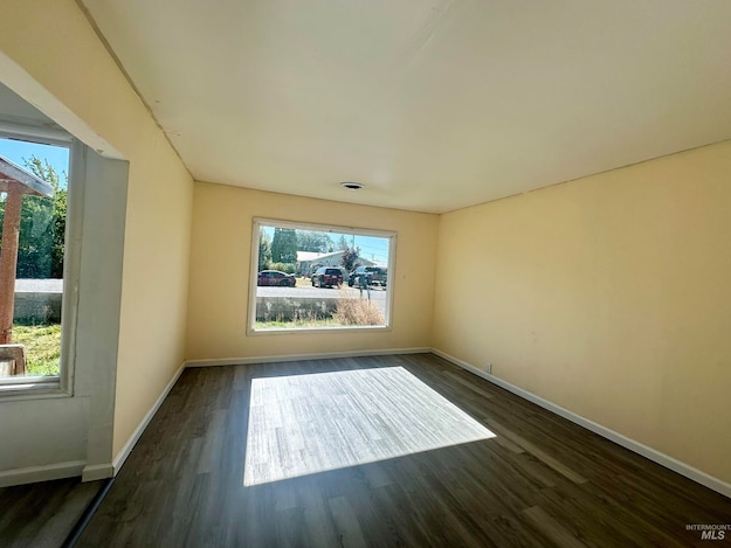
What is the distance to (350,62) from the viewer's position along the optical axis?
1.42 meters

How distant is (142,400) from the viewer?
2278 mm

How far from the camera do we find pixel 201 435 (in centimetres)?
232

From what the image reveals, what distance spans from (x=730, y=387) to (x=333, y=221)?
13.3 ft

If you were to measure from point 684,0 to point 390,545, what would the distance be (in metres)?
2.55

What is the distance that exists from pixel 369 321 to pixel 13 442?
3627mm

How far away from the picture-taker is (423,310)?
4.94 meters

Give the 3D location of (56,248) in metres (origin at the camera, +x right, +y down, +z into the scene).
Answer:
(-1.85, -0.16, 1.78)

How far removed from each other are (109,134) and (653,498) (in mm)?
3855

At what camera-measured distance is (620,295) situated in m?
2.53

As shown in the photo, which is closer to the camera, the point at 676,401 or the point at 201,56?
the point at 201,56

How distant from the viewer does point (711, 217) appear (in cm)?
203

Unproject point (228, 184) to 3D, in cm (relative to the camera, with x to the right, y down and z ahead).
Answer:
(-173, -115, 375)

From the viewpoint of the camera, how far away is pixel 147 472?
1884mm

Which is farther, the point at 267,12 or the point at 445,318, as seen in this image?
the point at 445,318

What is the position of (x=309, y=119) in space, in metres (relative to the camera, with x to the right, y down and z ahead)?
(-0.38, -1.05, 2.00)

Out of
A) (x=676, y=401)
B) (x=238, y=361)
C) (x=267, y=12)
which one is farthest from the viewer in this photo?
(x=238, y=361)

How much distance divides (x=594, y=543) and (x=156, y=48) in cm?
331

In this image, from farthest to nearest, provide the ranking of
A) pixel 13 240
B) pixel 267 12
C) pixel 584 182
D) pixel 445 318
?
1. pixel 445 318
2. pixel 584 182
3. pixel 13 240
4. pixel 267 12

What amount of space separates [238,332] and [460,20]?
3897 mm

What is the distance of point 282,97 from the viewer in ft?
5.76

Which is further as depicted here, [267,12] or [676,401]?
[676,401]

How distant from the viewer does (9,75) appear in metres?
0.99
